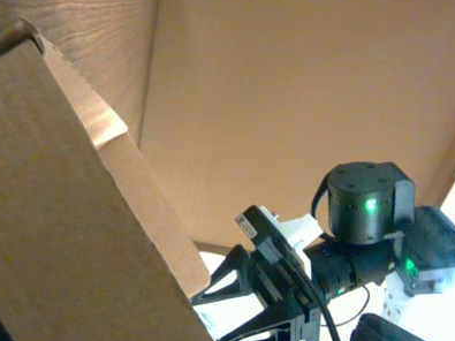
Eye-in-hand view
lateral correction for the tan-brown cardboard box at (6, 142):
left
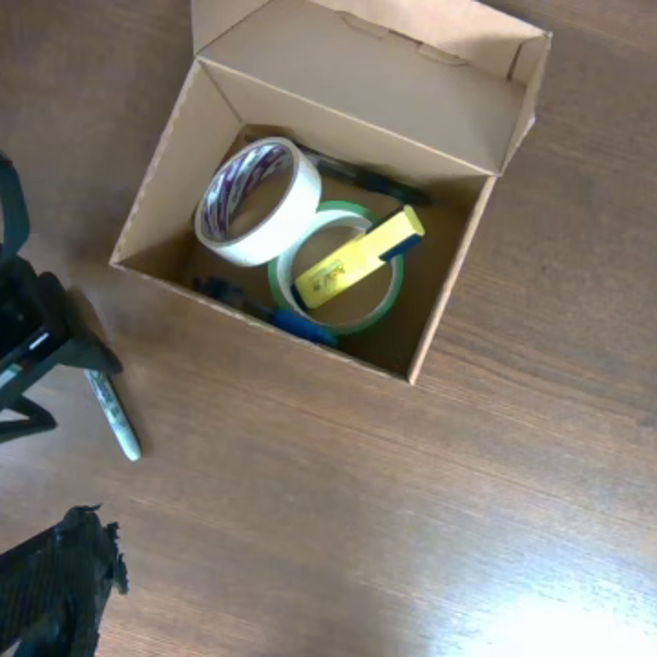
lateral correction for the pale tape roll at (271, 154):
left
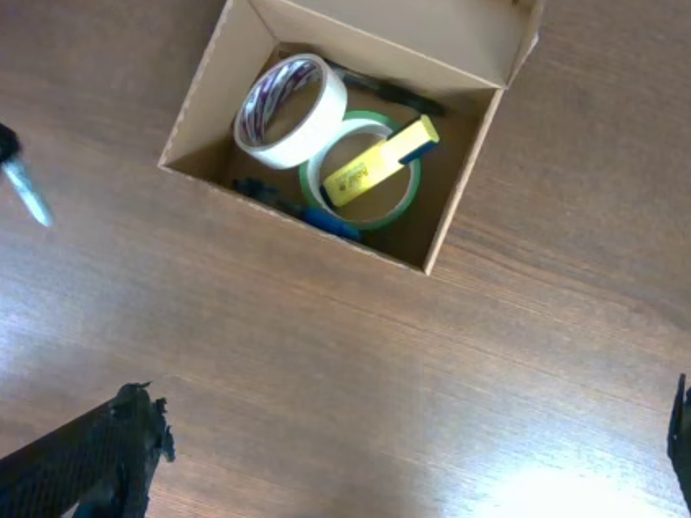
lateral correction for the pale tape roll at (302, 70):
left
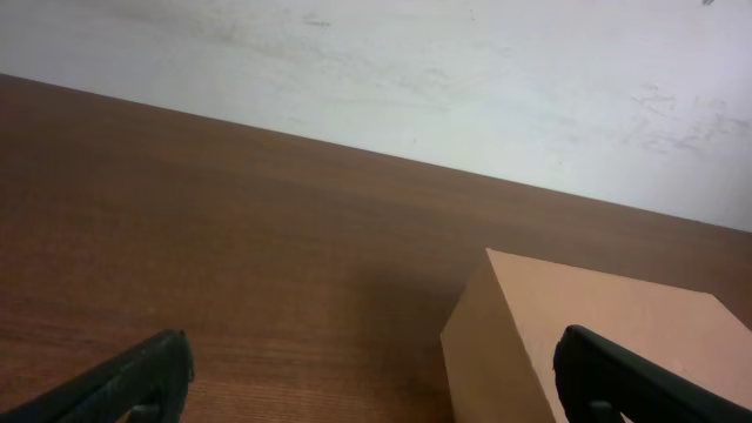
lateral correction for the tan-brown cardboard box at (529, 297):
right
